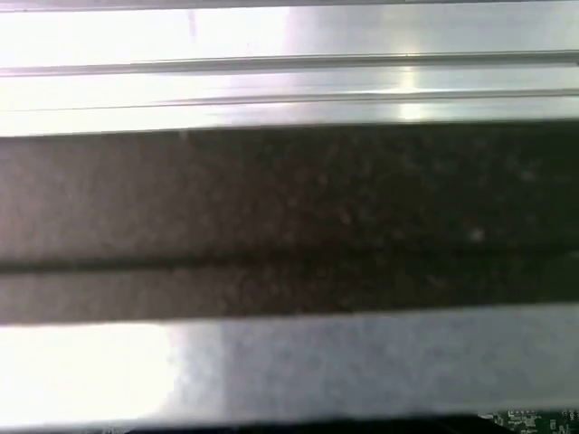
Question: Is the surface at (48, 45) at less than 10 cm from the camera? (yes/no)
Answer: No

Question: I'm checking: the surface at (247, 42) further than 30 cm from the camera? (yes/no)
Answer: No

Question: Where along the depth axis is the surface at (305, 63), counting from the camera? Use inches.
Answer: 7.9 in

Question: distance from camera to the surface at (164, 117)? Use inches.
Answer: 7.8 in

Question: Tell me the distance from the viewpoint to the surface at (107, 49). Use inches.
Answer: 7.8 in

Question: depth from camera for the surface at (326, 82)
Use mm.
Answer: 199 mm

